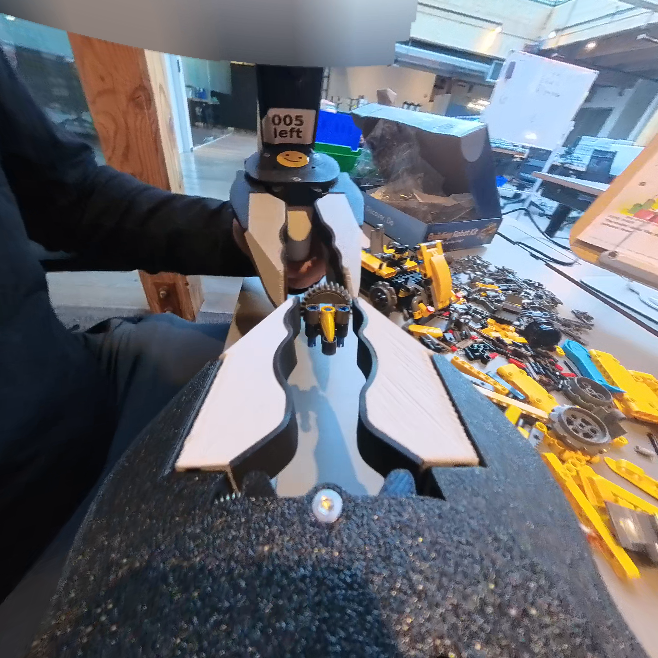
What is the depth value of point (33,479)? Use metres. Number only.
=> 0.188
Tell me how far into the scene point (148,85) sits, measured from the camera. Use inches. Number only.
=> 31.2
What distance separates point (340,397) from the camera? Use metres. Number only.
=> 0.230
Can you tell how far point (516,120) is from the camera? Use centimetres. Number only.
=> 264.7
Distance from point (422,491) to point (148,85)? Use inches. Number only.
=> 46.0
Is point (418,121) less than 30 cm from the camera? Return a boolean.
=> false
